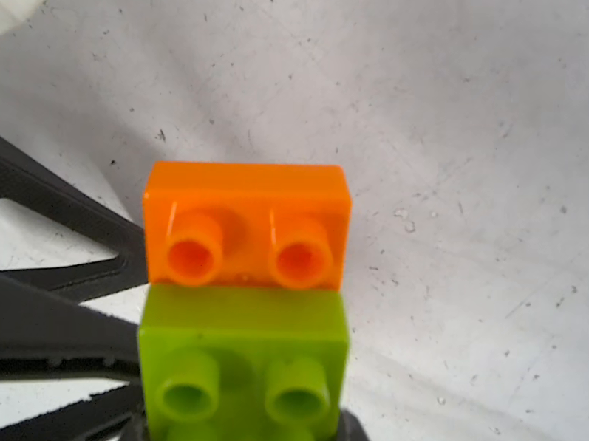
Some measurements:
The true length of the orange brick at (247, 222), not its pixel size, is 3.3 cm.
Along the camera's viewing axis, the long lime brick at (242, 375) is 7.9 cm out.
